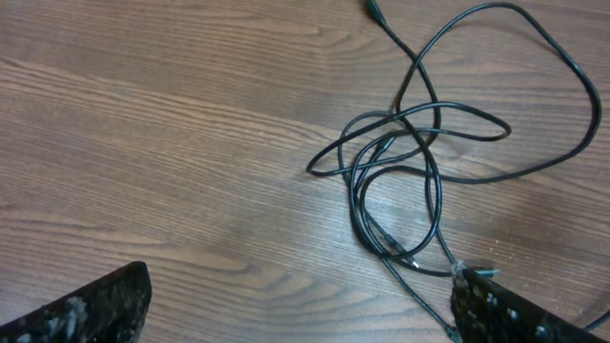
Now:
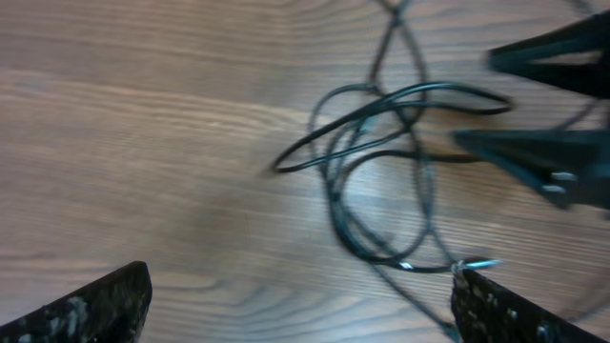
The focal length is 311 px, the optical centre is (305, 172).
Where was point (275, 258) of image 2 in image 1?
[300, 251]
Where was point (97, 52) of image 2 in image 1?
[174, 70]
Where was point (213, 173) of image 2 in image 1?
[255, 173]
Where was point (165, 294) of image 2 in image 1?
[201, 273]
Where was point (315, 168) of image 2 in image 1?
[341, 176]
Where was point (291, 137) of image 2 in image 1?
[323, 149]
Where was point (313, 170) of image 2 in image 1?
[339, 177]
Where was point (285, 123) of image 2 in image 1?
[319, 138]
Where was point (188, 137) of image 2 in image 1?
[237, 142]
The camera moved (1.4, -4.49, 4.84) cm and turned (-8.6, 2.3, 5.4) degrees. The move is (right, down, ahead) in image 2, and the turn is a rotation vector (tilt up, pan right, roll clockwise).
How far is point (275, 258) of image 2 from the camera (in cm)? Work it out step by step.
In image 1: (300, 251)
Lens distortion: small
Without the rotation = (300, 251) rotated by (8.6, -2.3, -5.4) degrees = (293, 204)
Parallax in y = 204 - 258 = -54 px
Pixels from centre = 204 - 172 = 32 px
Depth = (focal length * move down - pixels from centre * move ahead) / parallax = (311 * (-4.49) - 32 * 4.84) / (-54) = (-1396.39 - 154.88) / (-54) = -1551.27 / (-54) = 28.7 cm
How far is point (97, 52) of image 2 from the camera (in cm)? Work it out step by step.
In image 1: (174, 70)
Lens distortion: small
Without the rotation = (174, 70) rotated by (8.6, -2.3, -5.4) degrees = (138, 28)
Parallax in x = 138 - 97 = 41 px
Pixels from centre = 138 - 305 = -167 px
Depth = (focal length * move right - pixels from centre * move ahead) / parallax = (311 * 1.4 - (-167) * 4.84) / 41 = (435.4 - (-808.28)) / 41 = 1243.68 / 41 = 30.3 cm
